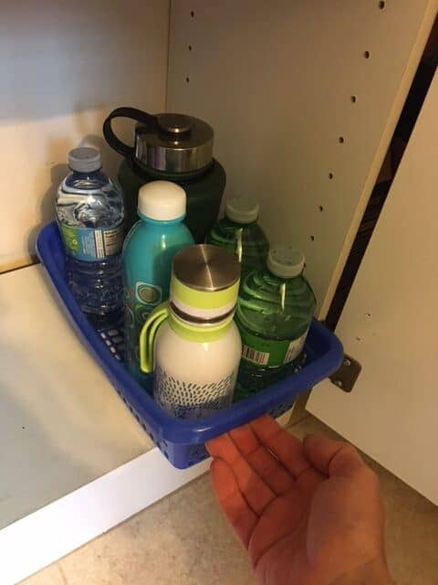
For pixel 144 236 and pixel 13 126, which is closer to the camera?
pixel 144 236

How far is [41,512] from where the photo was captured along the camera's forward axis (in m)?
0.59

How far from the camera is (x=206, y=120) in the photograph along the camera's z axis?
78 centimetres

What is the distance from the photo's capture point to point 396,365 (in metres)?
0.66

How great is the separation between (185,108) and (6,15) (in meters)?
0.26

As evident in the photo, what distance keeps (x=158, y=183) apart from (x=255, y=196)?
207 mm

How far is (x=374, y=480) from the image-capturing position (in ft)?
1.76

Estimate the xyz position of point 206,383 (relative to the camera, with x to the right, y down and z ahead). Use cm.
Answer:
(-1, 9, 57)

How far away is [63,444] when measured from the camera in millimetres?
647

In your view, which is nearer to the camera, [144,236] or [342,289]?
[144,236]

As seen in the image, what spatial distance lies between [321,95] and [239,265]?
0.22m

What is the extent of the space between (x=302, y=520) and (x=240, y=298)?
244mm

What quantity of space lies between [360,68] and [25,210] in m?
0.50

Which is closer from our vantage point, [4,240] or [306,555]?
[306,555]

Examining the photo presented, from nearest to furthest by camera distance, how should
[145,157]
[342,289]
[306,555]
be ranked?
[306,555], [145,157], [342,289]

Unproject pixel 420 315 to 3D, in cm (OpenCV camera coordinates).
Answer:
(21, 2, 61)

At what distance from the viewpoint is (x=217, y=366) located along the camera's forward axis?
22.0 inches

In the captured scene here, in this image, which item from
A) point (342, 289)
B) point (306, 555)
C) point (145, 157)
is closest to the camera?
point (306, 555)

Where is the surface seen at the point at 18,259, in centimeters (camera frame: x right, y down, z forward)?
(-30, -5, 85)

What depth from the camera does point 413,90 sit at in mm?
591

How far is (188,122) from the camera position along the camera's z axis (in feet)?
2.16

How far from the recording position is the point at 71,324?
2.54ft

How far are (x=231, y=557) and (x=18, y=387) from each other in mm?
346
